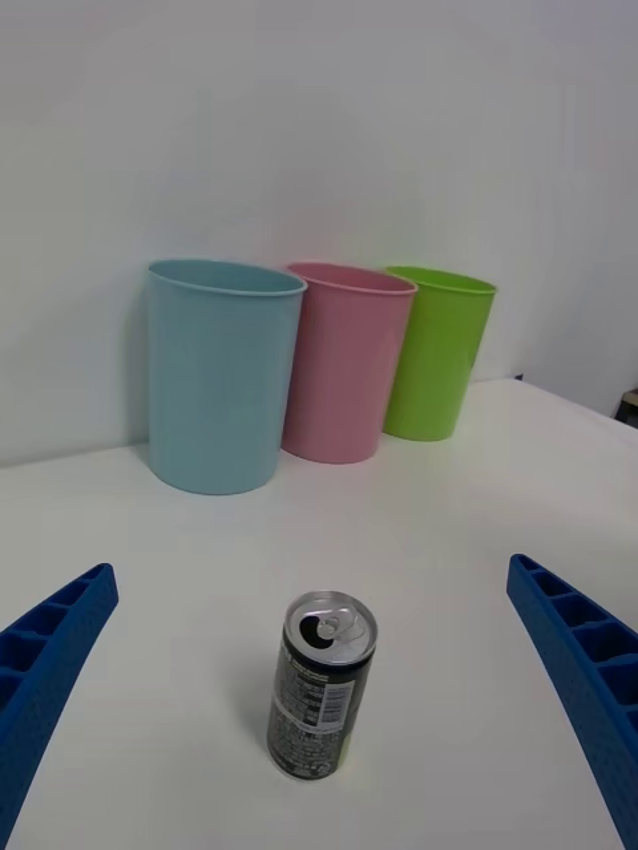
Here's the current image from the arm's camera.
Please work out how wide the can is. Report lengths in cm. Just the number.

5.1

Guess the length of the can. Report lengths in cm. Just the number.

11.3

